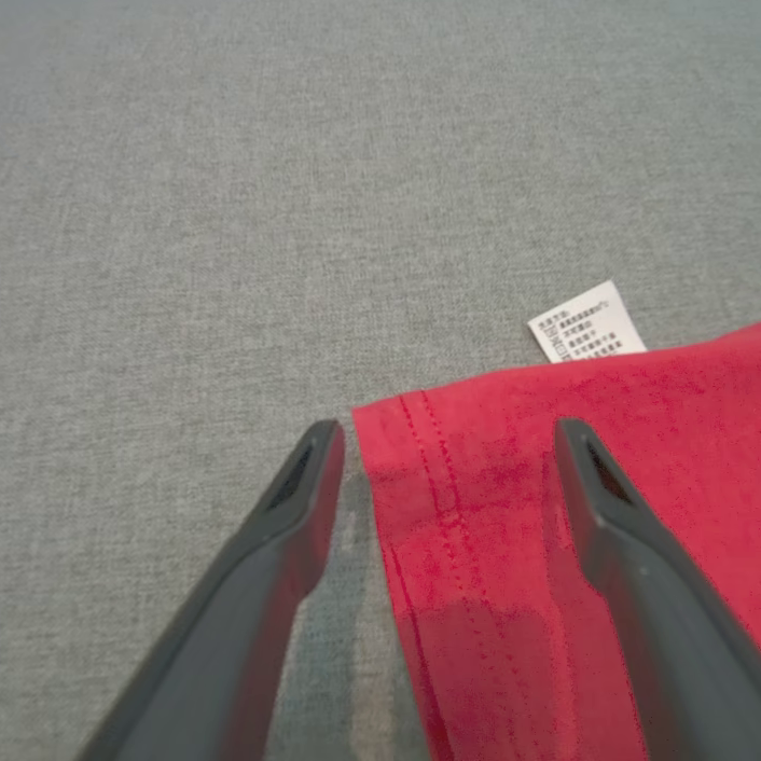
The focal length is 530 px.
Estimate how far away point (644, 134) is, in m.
0.193
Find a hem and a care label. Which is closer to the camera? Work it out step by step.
Hem: pixel (419, 502), depth ≈ 12.2 cm
Care label: pixel (587, 321), depth ≈ 15.1 cm
Comparison: 12.2 < 15.1
Closer to the camera: hem
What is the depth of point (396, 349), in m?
0.148
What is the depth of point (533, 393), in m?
0.131
